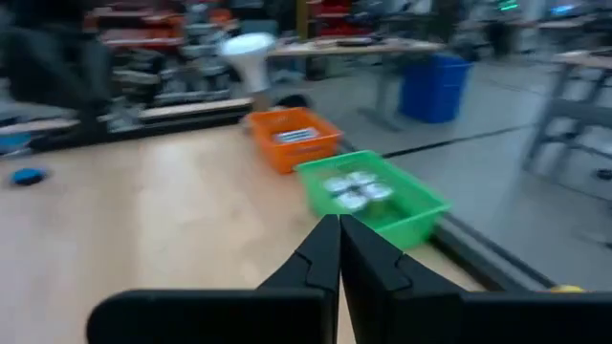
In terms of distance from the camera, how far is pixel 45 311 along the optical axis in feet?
0.890

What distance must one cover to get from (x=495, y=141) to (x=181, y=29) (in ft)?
8.779

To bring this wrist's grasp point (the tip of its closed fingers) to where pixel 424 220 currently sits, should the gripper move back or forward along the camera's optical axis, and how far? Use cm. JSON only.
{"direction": "forward", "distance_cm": 20.3}

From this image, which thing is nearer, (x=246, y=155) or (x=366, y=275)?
(x=366, y=275)

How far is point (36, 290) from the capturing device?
29.1cm

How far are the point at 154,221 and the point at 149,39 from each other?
77.19 inches

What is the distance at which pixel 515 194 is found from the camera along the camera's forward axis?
1983 mm

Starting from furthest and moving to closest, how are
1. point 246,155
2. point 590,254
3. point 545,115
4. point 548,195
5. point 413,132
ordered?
point 413,132 > point 545,115 > point 548,195 > point 590,254 > point 246,155

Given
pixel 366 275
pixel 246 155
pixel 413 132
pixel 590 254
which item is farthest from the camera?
pixel 413 132

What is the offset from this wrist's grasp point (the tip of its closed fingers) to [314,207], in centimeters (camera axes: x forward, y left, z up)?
(28.5, 0.2, -2.5)

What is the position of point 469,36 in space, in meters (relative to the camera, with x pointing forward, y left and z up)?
(4.462, -2.355, 1.994)

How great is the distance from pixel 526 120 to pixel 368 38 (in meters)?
1.888

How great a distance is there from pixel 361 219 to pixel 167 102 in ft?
6.659

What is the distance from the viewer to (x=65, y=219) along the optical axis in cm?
38.5

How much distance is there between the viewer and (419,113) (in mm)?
3138

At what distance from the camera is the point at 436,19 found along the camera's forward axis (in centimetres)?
331.7

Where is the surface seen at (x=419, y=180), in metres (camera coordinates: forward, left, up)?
(2.142, -0.777, -0.045)

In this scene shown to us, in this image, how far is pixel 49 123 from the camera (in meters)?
0.598

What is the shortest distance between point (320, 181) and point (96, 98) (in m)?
0.259

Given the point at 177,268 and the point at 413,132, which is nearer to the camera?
the point at 177,268

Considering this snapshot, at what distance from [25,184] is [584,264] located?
2.051 metres

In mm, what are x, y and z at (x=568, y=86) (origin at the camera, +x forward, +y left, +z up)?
(2058, -1757, 587)

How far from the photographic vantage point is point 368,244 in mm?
80

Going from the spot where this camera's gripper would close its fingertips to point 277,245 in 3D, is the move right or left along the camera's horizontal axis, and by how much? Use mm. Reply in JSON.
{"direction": "left", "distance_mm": 44}

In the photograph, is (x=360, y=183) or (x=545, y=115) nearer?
(x=360, y=183)

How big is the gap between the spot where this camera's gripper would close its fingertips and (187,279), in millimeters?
252

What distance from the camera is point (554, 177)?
2179 millimetres
